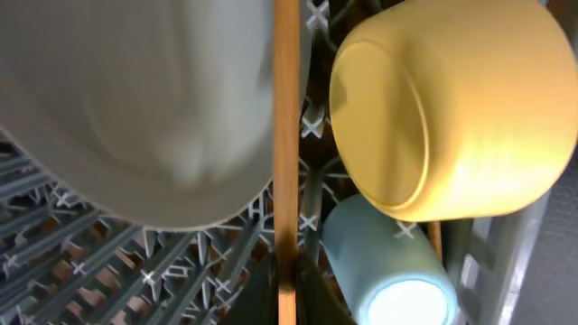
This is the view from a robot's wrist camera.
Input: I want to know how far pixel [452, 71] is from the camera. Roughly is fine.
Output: Depth: 10 centimeters.
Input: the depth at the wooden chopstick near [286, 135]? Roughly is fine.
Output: Looks like 9 centimeters.
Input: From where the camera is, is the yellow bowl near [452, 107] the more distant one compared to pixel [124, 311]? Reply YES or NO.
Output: NO
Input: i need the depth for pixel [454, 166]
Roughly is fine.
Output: 10 centimeters, roughly.
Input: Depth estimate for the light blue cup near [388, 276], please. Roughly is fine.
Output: Looks like 15 centimeters.
